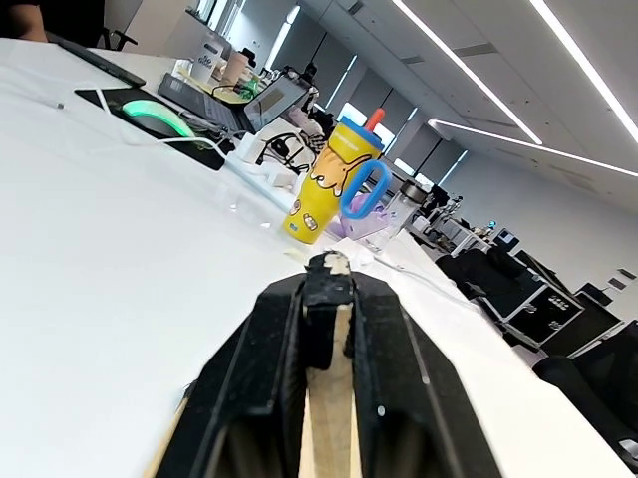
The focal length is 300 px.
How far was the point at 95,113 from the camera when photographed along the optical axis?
453mm

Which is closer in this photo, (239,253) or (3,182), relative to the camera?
(3,182)

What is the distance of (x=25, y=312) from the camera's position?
17.6cm

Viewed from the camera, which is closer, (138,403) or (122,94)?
(138,403)

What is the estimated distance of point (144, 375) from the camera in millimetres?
188

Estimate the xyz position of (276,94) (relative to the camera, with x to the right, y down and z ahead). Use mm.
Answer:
(-156, -534, 969)

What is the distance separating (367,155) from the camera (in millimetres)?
468

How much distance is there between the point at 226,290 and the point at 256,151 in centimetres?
39.9

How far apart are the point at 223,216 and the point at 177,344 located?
9.46 inches

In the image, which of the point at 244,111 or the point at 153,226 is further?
the point at 244,111

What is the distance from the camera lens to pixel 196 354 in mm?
221

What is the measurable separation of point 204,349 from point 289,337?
0.634 ft

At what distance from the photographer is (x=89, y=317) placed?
197 mm

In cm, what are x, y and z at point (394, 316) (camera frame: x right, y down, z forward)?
(1.6, 1.3, 6.9)

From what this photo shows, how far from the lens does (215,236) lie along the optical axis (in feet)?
1.211

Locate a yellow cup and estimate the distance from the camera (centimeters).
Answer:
(335,183), 47.2 centimeters

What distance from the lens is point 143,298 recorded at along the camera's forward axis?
23.4 centimetres
